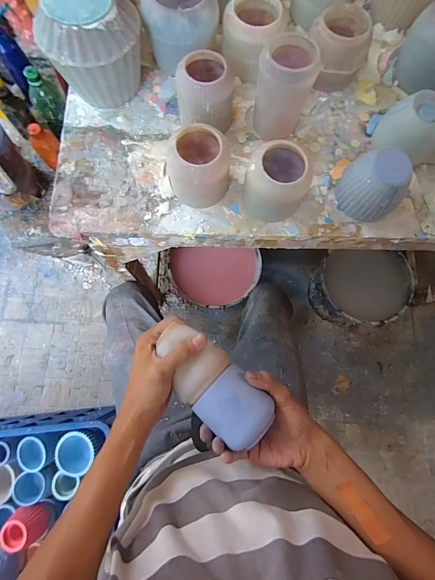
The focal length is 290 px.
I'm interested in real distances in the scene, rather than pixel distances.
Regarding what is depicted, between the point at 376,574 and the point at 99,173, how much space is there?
20.94 inches

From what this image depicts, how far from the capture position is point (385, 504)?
323 mm

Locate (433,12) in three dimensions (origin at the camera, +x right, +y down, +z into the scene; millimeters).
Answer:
(292, -376, 392)

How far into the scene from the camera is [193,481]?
1.137 ft

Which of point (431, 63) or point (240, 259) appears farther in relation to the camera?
point (240, 259)

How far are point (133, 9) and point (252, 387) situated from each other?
0.48 metres

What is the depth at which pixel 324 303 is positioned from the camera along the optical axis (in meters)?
0.99

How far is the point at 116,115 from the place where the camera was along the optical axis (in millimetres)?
431

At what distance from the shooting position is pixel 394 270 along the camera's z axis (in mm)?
956

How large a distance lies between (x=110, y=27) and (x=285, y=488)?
0.58m

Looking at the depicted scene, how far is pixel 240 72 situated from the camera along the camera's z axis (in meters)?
0.44

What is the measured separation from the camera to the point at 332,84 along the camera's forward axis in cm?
44.1

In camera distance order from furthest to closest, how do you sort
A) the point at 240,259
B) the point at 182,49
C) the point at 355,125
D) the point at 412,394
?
the point at 412,394 > the point at 240,259 > the point at 355,125 > the point at 182,49

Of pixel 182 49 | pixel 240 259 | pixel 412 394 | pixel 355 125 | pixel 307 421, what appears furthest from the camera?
pixel 412 394

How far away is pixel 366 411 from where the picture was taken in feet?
3.55

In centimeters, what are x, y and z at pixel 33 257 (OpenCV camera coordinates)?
(-74.6, -13.1, 117.1)

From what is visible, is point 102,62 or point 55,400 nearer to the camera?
point 102,62

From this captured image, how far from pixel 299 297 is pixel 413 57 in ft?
2.71

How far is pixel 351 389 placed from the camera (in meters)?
1.10

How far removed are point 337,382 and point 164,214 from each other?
3.252ft

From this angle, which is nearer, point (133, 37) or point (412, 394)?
point (133, 37)

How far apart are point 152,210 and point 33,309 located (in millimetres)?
979

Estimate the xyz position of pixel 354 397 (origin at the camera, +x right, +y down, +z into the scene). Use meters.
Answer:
(0.515, 0.406, 1.092)
